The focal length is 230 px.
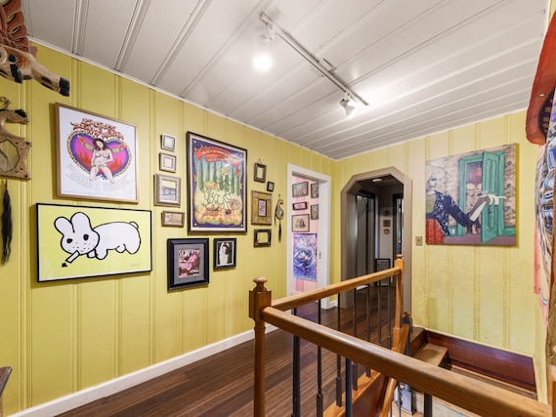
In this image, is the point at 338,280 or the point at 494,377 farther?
the point at 338,280

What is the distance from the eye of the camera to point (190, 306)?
2.21 meters

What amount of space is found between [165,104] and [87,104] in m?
0.58

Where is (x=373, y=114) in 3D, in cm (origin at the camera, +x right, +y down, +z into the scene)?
(99, -98, 246)

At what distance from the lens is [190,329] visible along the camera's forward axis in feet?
7.19

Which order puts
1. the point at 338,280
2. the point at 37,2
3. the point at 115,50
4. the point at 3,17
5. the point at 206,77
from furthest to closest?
the point at 338,280 → the point at 206,77 → the point at 115,50 → the point at 37,2 → the point at 3,17

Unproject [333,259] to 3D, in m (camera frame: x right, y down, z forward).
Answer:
(0.92, 0.84, 3.90)

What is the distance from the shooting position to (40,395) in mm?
1495

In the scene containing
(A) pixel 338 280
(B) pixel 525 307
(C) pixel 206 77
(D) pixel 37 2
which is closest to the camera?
(D) pixel 37 2

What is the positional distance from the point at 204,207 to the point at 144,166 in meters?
0.64

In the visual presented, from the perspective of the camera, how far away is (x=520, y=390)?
2.28 metres

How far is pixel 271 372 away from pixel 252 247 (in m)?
1.24

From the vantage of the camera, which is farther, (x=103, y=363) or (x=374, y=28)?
(x=103, y=363)

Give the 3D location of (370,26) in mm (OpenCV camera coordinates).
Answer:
(549, -1081, 1399)

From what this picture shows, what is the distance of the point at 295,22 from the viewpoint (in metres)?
1.38

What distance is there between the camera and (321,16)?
133 centimetres

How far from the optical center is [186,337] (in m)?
2.16

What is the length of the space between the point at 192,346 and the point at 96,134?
1.99 meters

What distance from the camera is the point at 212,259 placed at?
2.41 m

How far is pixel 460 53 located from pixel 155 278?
285 cm

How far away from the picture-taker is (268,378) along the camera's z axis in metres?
2.02

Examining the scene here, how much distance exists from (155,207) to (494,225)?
11.1 ft
